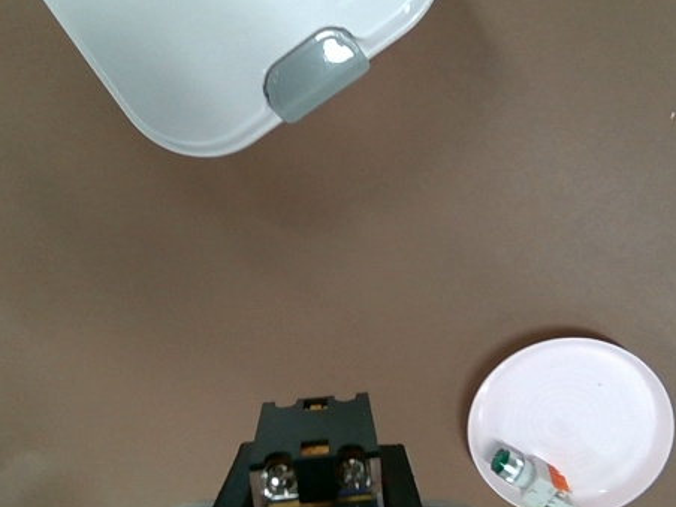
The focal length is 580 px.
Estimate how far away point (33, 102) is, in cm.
53.9
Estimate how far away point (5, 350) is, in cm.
60.2
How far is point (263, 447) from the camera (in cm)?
12.7
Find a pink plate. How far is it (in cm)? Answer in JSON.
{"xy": [584, 412], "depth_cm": 54.1}
